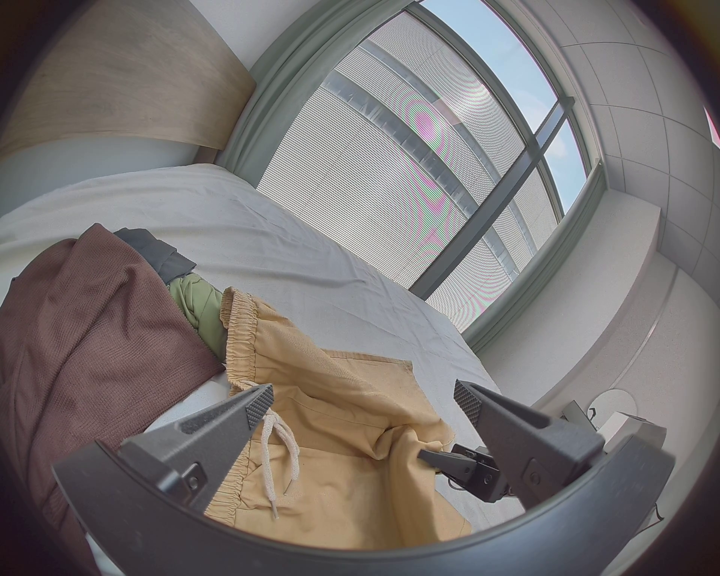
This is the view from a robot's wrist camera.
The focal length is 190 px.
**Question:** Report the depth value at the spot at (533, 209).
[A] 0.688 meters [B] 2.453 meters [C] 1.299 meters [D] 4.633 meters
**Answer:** [C] 1.299 meters

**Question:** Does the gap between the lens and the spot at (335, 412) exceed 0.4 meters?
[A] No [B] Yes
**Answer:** [A] No

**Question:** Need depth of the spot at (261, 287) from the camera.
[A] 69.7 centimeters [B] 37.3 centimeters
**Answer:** [B] 37.3 centimeters

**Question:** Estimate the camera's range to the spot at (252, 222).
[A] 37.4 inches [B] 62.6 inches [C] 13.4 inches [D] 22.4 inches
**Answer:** [D] 22.4 inches

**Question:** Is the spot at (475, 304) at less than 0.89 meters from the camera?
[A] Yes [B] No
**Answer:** [B] No

